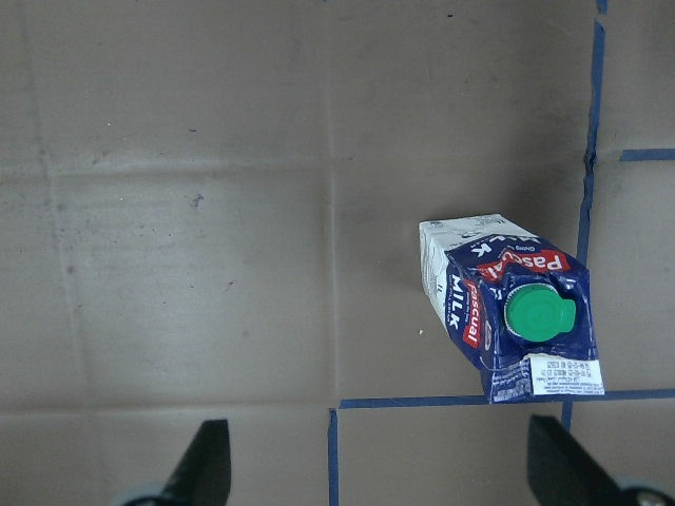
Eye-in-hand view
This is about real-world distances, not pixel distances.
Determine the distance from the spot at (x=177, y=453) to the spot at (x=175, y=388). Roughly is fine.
Roughly 7 centimeters in a straight line.
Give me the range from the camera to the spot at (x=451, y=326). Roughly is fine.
Roughly 34 centimeters.
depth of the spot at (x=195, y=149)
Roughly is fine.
Around 43 centimeters.
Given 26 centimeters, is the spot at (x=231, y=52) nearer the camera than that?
no
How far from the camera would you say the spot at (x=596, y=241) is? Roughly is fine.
Its depth is about 45 centimeters.
